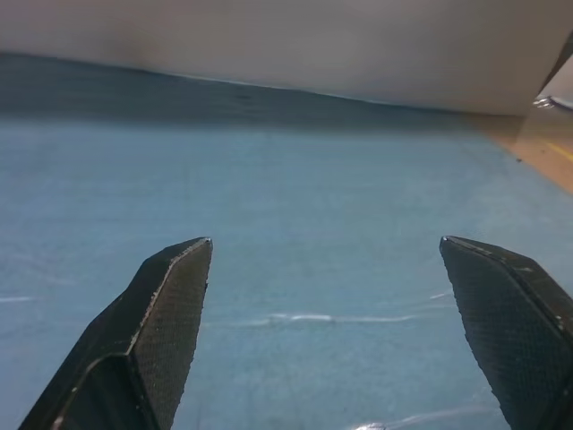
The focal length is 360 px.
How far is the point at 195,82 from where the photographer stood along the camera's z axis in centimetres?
52.8

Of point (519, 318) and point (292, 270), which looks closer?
point (519, 318)

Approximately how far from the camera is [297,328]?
209mm

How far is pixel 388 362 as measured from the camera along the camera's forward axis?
0.654 ft

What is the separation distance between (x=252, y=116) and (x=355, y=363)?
34.8cm

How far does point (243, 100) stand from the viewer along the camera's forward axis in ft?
1.640

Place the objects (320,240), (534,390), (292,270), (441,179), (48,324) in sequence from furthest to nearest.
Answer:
(441,179) → (320,240) → (292,270) → (48,324) → (534,390)

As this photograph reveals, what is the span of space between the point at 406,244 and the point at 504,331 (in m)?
0.223

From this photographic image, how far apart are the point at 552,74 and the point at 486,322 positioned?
0.781 meters

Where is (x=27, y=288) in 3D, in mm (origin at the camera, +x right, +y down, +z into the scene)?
(-151, 41, 199)

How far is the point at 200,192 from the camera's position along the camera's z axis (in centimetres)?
30.4

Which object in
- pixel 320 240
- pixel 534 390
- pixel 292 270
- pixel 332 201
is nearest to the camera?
pixel 534 390

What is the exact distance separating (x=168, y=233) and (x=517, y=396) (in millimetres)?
230

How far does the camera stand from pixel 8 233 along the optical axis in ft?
0.754

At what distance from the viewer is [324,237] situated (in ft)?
0.923

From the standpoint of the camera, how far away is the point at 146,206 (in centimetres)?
27.6

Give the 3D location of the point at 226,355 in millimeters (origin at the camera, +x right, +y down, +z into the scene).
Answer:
(-34, 73, 187)

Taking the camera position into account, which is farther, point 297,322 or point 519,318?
point 297,322

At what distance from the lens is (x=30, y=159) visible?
30.0cm

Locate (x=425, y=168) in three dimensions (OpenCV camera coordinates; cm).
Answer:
(16.4, -6.0, 42.4)

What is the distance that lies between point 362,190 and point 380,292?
0.448ft

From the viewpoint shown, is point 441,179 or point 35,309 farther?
point 441,179

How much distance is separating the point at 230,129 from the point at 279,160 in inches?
3.36
